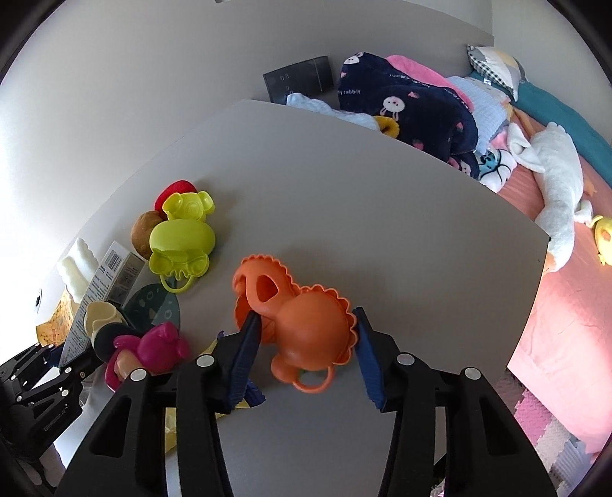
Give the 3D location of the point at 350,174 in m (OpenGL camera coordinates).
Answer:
(0.039, 0.072, -0.192)

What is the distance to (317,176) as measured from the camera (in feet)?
0.648

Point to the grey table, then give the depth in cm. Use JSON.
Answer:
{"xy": [382, 214], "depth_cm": 16.4}

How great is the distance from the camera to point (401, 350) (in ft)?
0.377

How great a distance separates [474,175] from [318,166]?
0.363 meters

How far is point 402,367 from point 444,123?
385 millimetres

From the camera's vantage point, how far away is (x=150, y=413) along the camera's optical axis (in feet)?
0.167

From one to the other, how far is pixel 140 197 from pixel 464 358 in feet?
1.230

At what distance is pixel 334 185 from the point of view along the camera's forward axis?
0.188m

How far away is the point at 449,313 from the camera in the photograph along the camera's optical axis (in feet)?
0.388

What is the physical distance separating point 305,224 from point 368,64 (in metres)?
0.421

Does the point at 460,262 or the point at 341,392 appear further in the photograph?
the point at 460,262

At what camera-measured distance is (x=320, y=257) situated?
15.5cm

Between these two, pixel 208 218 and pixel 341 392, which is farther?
pixel 208 218

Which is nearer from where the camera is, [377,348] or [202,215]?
[377,348]

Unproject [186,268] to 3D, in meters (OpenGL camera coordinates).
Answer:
(-0.089, -0.009, -0.160)

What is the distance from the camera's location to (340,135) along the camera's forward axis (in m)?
0.230

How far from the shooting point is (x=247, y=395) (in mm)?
99
